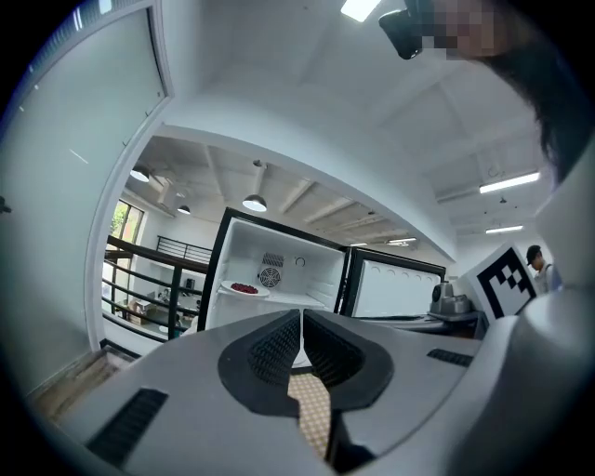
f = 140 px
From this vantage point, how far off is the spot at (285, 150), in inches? The depth is 52 in.
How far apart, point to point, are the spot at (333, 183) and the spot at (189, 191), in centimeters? It comes to 529 cm.
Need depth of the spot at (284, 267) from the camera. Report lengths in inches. About 24 in.
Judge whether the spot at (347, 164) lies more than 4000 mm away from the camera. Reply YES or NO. NO
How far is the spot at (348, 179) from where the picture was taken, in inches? The spot at (348, 179) sits about 63 in away.
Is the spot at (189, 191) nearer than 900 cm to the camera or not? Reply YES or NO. YES
